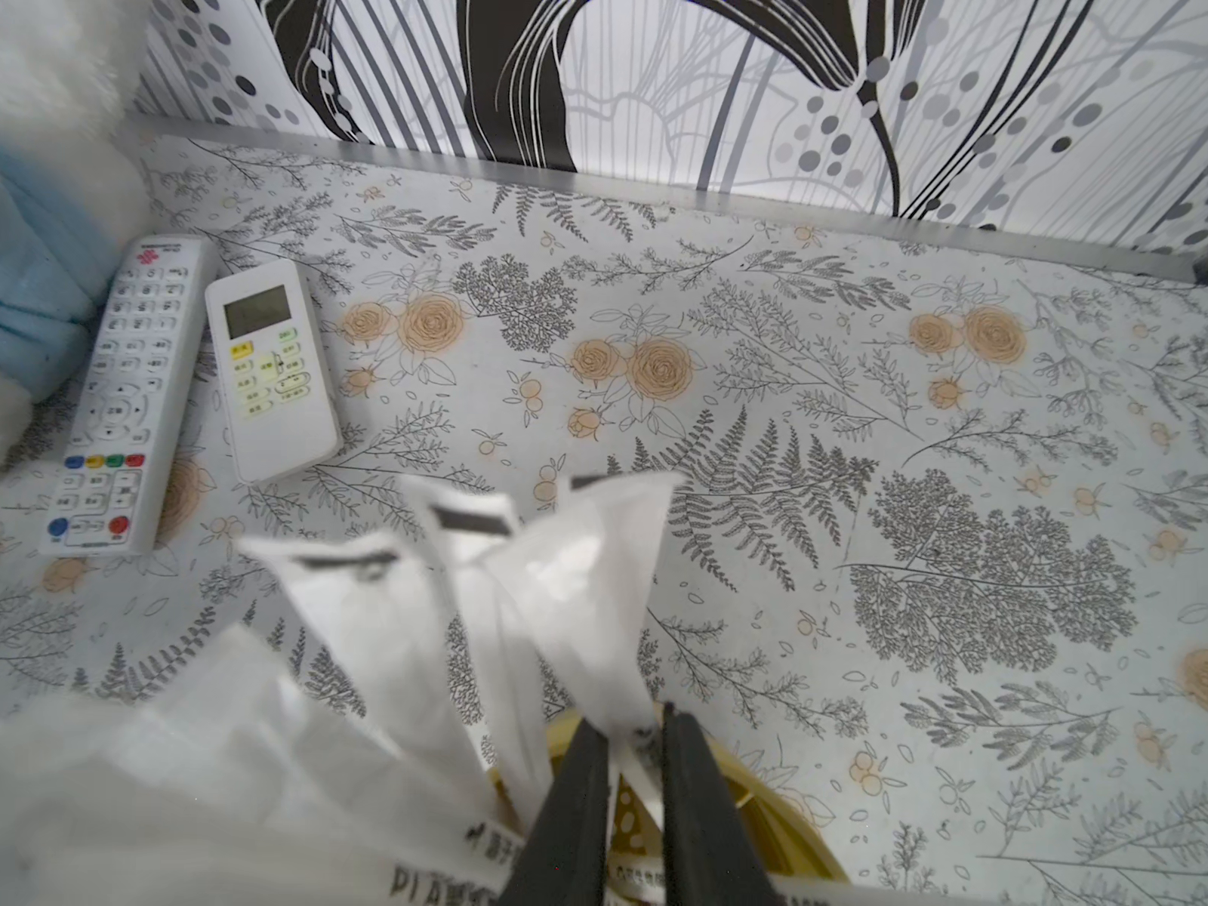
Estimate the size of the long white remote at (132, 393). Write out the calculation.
Physical size ≈ 17.8 cm
Edge pixels: (95, 554), (169, 235)
Size in the image = √((169 - 95)² + (554 - 235)²) = 327 px
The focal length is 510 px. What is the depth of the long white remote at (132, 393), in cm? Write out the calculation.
Depth = focal length · physical size / size in the image = 510 · 17.8 / 327 = 27.8 cm
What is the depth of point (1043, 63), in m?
0.278
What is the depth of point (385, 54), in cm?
32.8
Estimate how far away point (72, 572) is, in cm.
27.0
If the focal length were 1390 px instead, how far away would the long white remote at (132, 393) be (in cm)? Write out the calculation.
Depth = focal length · physical size / size in the image = 1390 · 17.8 / 327 = 75.7 cm
